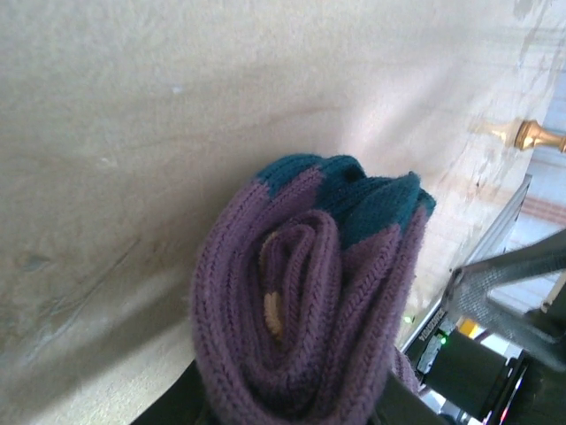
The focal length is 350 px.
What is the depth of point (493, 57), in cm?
20.0
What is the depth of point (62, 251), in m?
0.066
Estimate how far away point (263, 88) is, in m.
0.087
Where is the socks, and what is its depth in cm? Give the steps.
Location: (301, 300)
Edges: (193, 281), (405, 302)
Apparent span = sqrt((405 - 193)^2 + (302 - 281)^2) = 213 px
True span: about 4.2 cm
Depth = focal length * true span / apparent span = 350 * 4.2 / 213 = 6.9 cm
